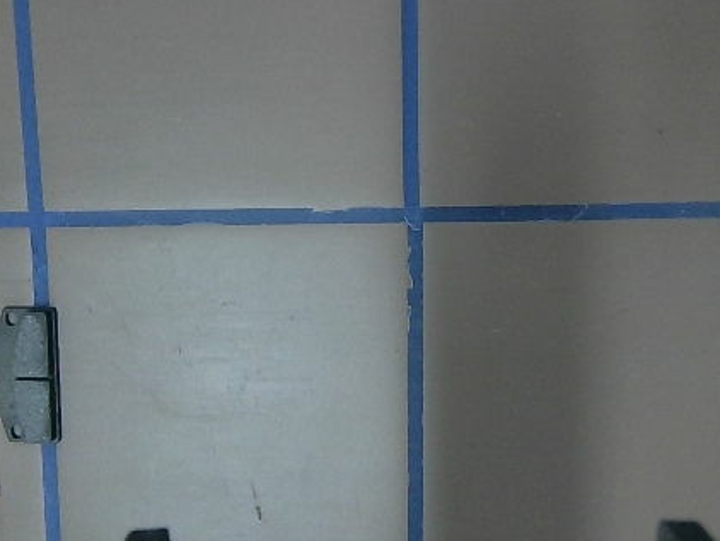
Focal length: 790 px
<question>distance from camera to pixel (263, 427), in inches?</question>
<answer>20.3 inches.</answer>
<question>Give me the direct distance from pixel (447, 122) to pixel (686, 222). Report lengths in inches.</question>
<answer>6.3 inches.</answer>
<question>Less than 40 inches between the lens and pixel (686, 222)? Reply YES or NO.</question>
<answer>YES.</answer>
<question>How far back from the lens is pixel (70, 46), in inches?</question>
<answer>19.2 inches.</answer>
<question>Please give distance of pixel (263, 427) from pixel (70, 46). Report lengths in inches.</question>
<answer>10.6 inches.</answer>
